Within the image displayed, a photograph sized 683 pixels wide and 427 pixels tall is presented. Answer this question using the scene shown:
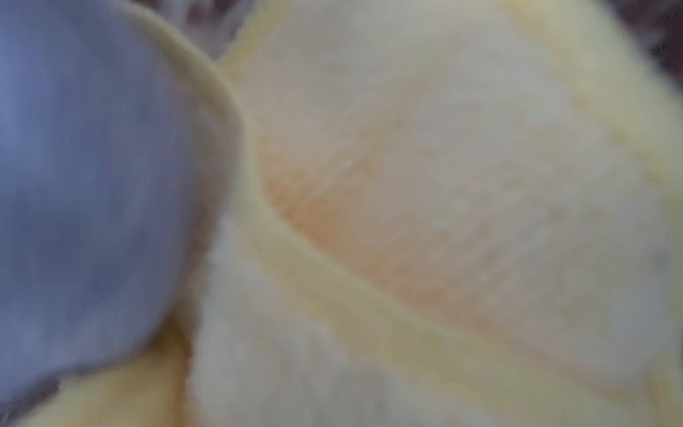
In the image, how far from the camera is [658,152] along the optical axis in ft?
0.256

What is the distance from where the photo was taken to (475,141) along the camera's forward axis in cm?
7.6

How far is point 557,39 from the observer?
0.074 metres

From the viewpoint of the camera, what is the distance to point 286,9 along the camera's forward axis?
0.076 metres

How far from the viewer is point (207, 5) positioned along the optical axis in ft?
0.255

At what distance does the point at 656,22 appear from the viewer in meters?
0.075

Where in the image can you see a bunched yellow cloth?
(435, 278)

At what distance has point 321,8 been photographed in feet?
0.247

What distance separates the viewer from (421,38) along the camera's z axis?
0.073 m
